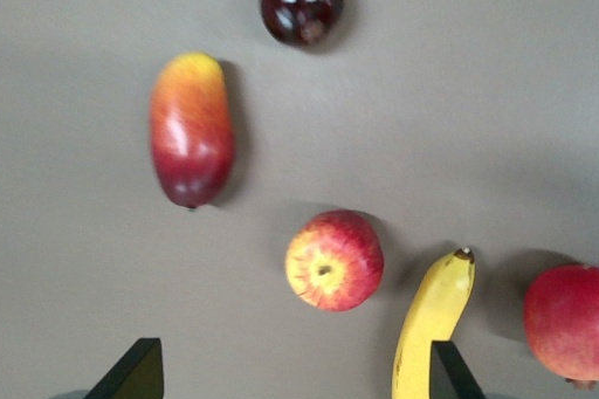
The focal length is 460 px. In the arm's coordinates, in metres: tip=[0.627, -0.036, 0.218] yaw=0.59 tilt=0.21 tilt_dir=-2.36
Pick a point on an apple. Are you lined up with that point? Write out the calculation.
Apple: pixel (335, 254)
Going straight down, the gripper lands at: (355, 253)
Gap right in the image ≈ -0.014 m
Gap up in the image ≈ -0.001 m
Image right, in the arm's axes = (cos(yaw), sin(yaw)) = (cos(0.59), sin(0.59)) = (0.831, 0.556)
Image up, in the arm's axes = (-sin(yaw), cos(yaw)) = (-0.556, 0.831)
Move = gap right × image right + gap up × image up = -0.014 × (0.831, 0.556) + (-0.001) × (-0.556, 0.831) = (-0.011, -0.009) m
Goal = tip + move = (0.627, -0.036) + (-0.011, -0.009) = (0.616, -0.045) m
Distance to move = √((-0.011)² + (-0.009)²) = 0.014 m
Lined up (within 0.02 m)? 0.014 < 0.02, so yes
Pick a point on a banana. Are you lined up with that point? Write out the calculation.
Banana: pixel (441, 297)
Going straight down, the gripper lands at: (355, 253)
Gap right in the image ≈ 0.060 m
Gap up in the image ≈ -0.039 m
Image right, in the arm's axes = (cos(yaw), sin(yaw)) = (cos(0.59), sin(0.59)) = (0.831, 0.556)
Image up, in the arm's axes = (-sin(yaw), cos(yaw)) = (-0.556, 0.831)
Move = gap right × image right + gap up × image up = 0.060 × (0.831, 0.556) + (-0.039) × (-0.556, 0.831) = (0.072, 0.001) m
Goal = tip + move = (0.627, -0.036) + (0.072, 0.001) = (0.699, -0.035) m
Distance to move = √(0.072² + 0.001²) = 0.072 m
Lined up (within 0.02 m)? 0.072 ≥ 0.02, so no
